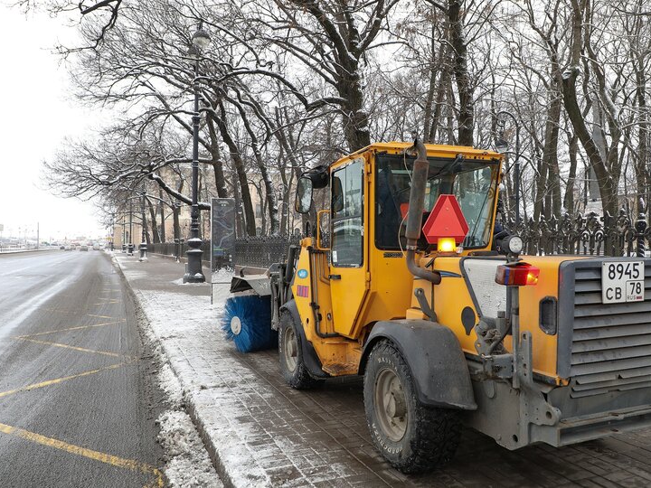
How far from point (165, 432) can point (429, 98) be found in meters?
10.9

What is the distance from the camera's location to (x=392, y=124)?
55.1ft

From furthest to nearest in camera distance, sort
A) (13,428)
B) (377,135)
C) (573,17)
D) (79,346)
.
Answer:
(377,135)
(573,17)
(79,346)
(13,428)

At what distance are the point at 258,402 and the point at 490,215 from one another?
2.96m

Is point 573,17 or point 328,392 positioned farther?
point 573,17

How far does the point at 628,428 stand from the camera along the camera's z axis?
310 centimetres

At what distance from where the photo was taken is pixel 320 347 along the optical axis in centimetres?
520

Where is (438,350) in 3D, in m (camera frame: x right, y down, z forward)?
(0.75, 0.71, 3.38)

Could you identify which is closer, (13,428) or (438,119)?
(13,428)

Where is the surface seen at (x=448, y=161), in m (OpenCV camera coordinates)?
(1.07, -0.72, 4.42)

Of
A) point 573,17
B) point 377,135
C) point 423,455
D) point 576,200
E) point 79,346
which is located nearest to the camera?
point 423,455

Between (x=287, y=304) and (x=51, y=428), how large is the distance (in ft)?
8.52

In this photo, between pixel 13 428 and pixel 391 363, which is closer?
pixel 391 363

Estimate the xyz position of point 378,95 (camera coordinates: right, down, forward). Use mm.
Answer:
(1575, -4418, 15149)

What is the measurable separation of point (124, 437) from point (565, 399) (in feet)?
12.1

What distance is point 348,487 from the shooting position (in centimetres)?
339

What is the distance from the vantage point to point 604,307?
306cm

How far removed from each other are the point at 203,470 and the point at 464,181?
3.18 m

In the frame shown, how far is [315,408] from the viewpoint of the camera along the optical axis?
5083 millimetres

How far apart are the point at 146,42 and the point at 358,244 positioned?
16498mm

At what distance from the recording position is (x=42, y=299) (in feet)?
48.1

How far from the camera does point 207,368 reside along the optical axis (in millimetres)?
6608

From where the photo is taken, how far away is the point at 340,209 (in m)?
4.94
